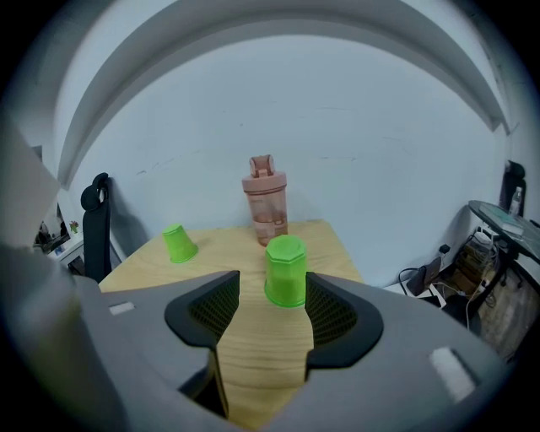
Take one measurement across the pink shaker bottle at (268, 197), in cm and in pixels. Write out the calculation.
True size ≈ 7.1 cm
Endpoints: (248, 204), (285, 193)
Size in the image = √((285 - 248)² + (204 - 193)²) = 39 px
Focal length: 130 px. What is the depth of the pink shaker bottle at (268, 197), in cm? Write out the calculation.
Depth = focal length · true size / size in the image = 130 · 7.1 / 39 = 23.7 cm
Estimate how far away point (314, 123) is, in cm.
28.9
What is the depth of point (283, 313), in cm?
13.3
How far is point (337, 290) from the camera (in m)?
0.061
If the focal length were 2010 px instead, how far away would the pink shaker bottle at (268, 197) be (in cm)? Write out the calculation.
Depth = focal length · true size / size in the image = 2010 · 7.1 / 39 = 365.9 cm
